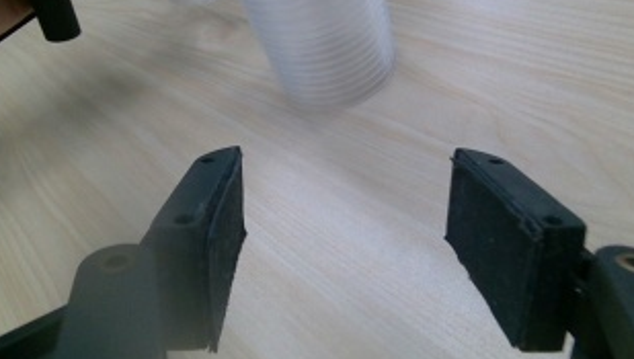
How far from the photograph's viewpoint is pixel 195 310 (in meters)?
0.074

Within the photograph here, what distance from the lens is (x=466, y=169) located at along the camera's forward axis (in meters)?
0.094

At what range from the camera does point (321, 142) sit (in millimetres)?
230

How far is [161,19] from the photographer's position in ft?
1.217

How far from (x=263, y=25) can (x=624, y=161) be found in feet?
0.540

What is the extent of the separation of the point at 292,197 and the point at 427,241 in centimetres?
6.7

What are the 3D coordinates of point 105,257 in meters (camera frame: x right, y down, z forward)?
(-0.031, 0.011, 0.066)

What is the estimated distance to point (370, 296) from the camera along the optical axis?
175 mm

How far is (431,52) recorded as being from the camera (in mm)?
246

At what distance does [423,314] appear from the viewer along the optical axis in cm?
16.5

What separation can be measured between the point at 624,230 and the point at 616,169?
27 mm

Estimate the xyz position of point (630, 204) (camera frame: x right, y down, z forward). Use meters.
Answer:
(0.115, 0.009, 0.166)

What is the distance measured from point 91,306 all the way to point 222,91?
0.784 ft

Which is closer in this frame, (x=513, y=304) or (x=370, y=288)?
(x=513, y=304)

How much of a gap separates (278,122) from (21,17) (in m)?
0.182

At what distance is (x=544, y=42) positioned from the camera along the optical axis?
225mm

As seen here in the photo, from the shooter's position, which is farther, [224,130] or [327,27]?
[224,130]

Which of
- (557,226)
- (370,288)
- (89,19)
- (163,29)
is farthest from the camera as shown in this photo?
(89,19)

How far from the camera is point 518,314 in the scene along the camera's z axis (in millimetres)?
79

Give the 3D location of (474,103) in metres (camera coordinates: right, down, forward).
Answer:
(0.076, -0.037, 0.215)

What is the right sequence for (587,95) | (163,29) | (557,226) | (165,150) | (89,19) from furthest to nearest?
1. (89,19)
2. (163,29)
3. (165,150)
4. (587,95)
5. (557,226)

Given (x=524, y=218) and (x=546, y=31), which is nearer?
(x=524, y=218)

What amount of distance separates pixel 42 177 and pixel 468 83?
268 mm
